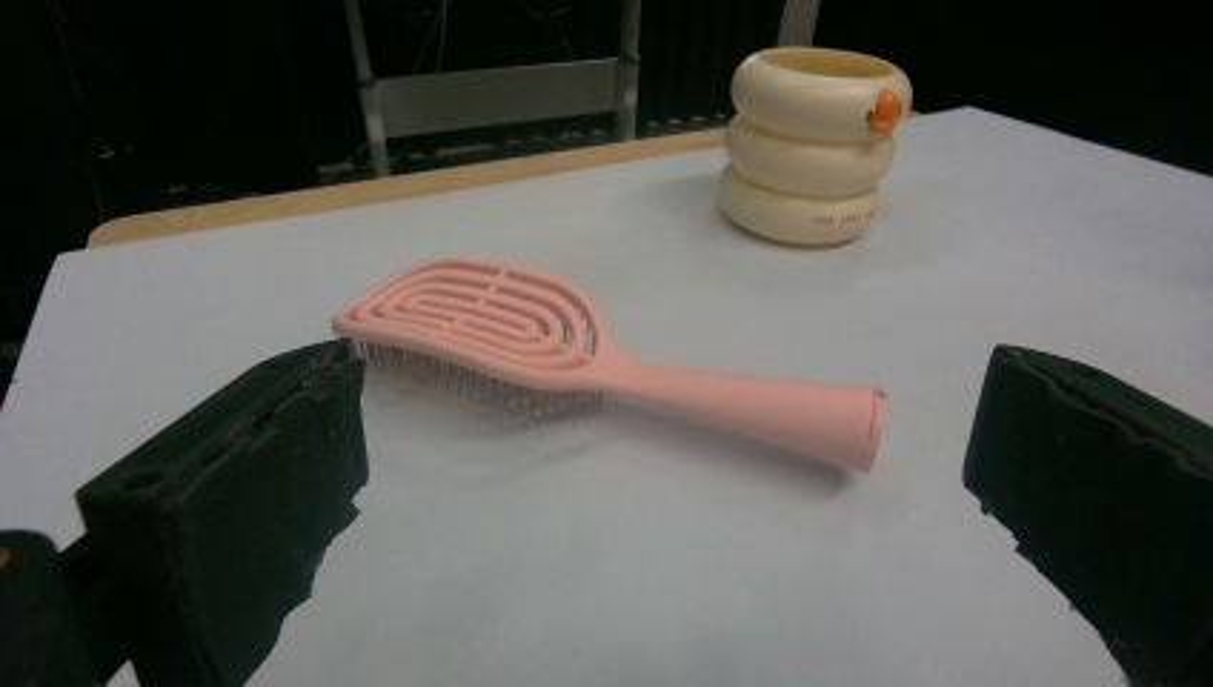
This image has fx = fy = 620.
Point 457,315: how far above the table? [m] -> 0.034
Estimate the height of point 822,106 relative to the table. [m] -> 0.086
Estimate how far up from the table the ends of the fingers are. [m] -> 0.103
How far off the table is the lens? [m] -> 0.176
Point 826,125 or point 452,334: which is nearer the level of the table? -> point 452,334
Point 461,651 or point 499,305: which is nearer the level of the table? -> point 461,651
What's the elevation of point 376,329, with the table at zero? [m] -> 0.034
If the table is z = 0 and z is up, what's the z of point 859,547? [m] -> 0.000
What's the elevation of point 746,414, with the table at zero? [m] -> 0.024
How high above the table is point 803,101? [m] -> 0.087
